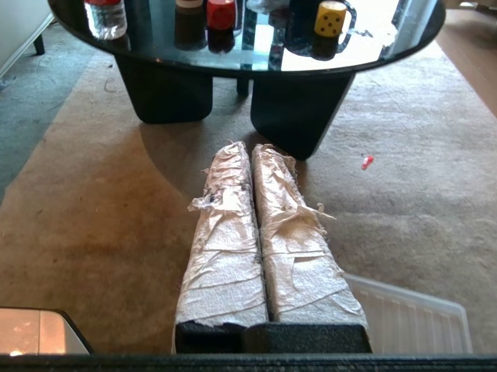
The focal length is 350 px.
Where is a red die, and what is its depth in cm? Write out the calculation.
Pixel: (221, 2)
Edge pixels: (207, 12), (235, 12)
Size in pixels = 235 − 207 = 28 px
True size ≈ 5.3 cm
Depth = focal length × true size ÷ size in pixels = 350 × 5.3 ÷ 28 = 66.2 cm
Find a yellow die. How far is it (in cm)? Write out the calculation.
Pixel: (330, 9)
Edge pixels: (326, 36), (334, 0)
Size in pixels = √((334 − 326)² + (36 − 0)²) = 37 px
True size ≈ 6.4 cm
Depth = focal length × true size ÷ size in pixels = 350 × 6.4 ÷ 37 = 60.5 cm
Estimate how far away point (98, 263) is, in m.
0.808
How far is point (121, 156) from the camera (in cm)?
105.0
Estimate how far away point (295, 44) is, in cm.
64.8
